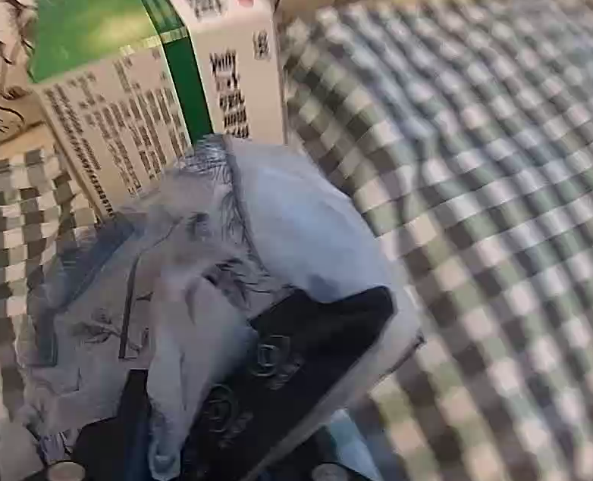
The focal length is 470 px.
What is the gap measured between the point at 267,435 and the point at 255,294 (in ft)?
0.090

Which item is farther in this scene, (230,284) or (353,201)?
(353,201)

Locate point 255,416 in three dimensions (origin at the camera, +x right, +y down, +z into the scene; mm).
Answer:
(-7, 33, 84)

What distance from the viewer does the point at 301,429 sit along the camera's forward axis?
0.265ft

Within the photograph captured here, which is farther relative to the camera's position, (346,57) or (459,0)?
(459,0)

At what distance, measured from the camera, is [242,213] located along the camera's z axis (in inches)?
3.72

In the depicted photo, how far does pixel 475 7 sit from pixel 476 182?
0.420 ft

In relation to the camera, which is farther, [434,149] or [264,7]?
[434,149]

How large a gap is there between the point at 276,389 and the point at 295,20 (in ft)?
0.657

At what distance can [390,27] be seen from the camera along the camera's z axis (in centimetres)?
21.8

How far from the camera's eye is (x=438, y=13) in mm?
231

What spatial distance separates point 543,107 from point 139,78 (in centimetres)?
18.2

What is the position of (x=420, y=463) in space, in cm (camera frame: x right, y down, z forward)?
(4.1, 6.6, 12.8)

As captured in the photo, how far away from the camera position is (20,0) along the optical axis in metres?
0.184

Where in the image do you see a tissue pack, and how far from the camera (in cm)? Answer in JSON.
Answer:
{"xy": [236, 301], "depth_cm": 9.2}

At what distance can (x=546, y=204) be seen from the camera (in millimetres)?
171

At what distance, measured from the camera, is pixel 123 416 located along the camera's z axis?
0.086 meters

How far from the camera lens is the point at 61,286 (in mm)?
113
